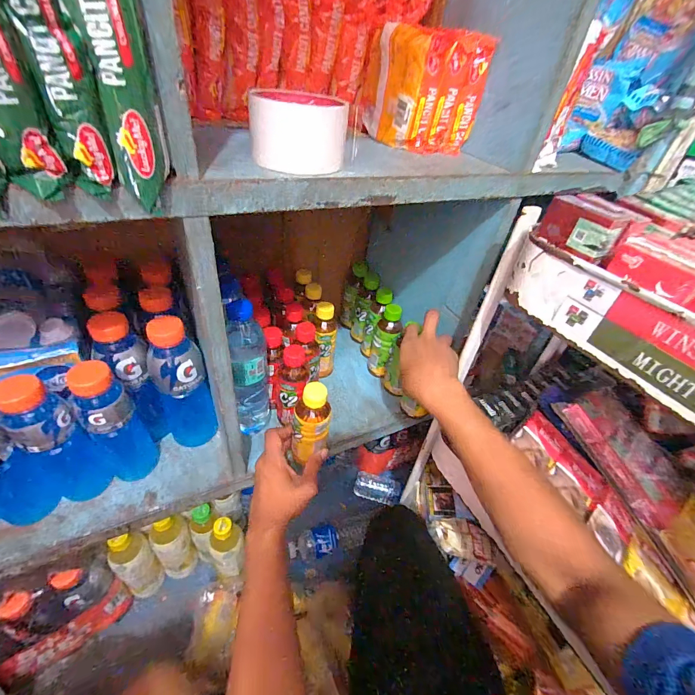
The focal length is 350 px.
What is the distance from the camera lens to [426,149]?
0.411 metres

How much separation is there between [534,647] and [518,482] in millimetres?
360

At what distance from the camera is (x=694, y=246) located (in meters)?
0.293

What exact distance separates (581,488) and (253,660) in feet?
1.286

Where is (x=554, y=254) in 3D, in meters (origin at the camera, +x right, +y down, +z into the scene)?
(0.178, -0.080, 0.301)

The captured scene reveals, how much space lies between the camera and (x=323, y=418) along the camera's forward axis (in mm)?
455

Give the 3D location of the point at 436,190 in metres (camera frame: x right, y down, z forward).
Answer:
(0.086, -0.152, 0.338)

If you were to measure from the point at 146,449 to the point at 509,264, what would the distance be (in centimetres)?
51.8

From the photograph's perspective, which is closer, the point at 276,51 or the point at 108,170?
the point at 108,170

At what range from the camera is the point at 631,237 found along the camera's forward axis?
0.923 ft

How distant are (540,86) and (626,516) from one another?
47.9cm

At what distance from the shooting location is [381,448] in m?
0.834

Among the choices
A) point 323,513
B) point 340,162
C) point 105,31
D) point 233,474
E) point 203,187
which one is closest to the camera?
point 105,31

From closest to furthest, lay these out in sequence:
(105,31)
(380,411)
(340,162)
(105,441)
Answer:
(105,31)
(340,162)
(105,441)
(380,411)

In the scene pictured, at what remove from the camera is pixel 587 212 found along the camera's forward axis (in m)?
0.278

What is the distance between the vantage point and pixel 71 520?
43.1cm

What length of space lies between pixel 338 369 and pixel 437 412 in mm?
311

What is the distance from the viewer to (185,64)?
0.354 metres

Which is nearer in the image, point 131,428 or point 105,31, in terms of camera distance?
point 105,31

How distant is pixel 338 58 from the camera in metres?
0.411

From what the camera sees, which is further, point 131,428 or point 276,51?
point 131,428

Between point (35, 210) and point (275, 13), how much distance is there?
320 millimetres

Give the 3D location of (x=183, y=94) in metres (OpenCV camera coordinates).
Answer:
(-0.102, -0.157, 0.216)
